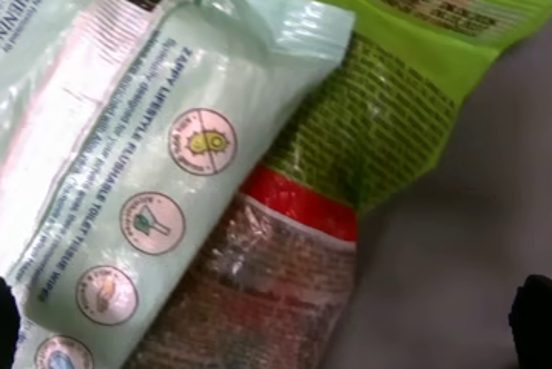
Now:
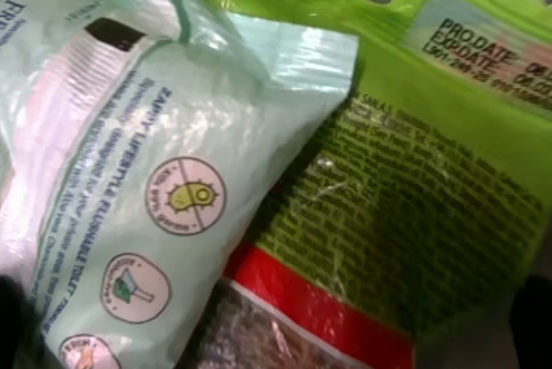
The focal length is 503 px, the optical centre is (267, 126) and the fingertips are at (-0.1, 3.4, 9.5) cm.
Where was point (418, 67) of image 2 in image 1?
[360, 0]
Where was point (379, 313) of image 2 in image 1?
[331, 192]
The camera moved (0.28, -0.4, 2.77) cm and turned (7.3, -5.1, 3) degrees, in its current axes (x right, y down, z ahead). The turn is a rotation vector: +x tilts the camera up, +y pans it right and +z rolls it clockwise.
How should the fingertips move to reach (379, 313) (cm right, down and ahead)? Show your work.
In image 1: (331, 192)
Lens distortion: small
Without the rotation = (331, 192) rotated by (-7.3, 5.1, -3) degrees = (385, 255)
Shift in y = 255 − 313 = -58 px
Pixels from centre = 255 − 126 = 129 px
Depth = (focal length × move down − pixels from centre × move ahead) / shift = (503 × (-0.4) − 129 × 2.77) / (-58) = (-201.2 − 357.33) / (-58) = -558.53 / (-58) = 9.6 cm
Right of the camera = (x − centre x) × depth / focal length = (379 − 267) × 9.6 / 503 = 2.1 cm
Down from the camera = (y − centre y) × depth / focal length = (313 − 126) × 9.6 / 503 = 3.6 cm
Offset = (right, down, depth) − fingertips = (2.1, 3.6, 9.6) − (-0.1, 3.4, 9.5) = (2.2, 0.2, 0.1) cm
Would closing now pinch that exact spot? maybe
